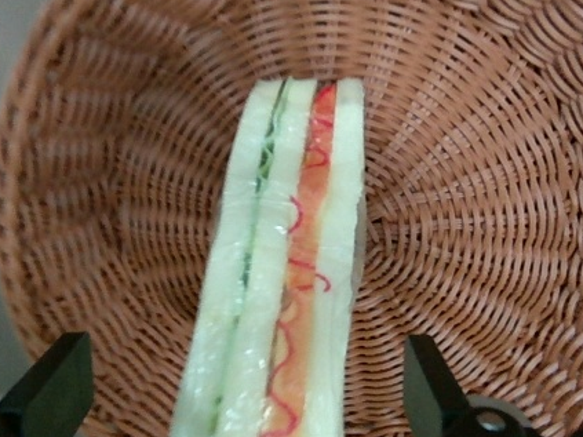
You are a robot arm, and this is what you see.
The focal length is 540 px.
> For alignment with the sandwich near <287, 288>, what lateral step should the arm take?
right by 0.011 meters
> How far ahead of the fingertips is the sandwich near <287, 288>, measured along the gripper's pointing direction?
0.013 meters
